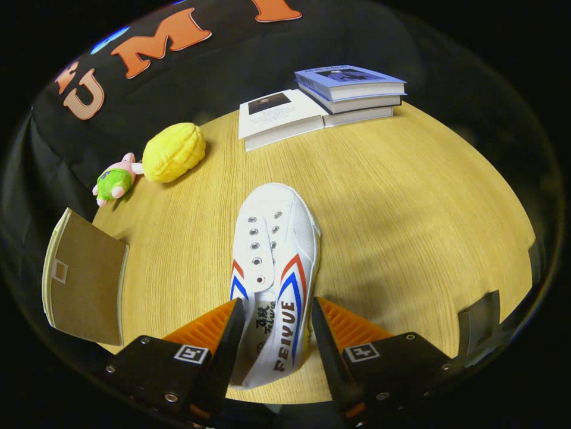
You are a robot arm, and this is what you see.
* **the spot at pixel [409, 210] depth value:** 199 millimetres
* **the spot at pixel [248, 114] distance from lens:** 406 millimetres
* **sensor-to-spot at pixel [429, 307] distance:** 131 millimetres
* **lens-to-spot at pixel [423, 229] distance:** 181 millimetres
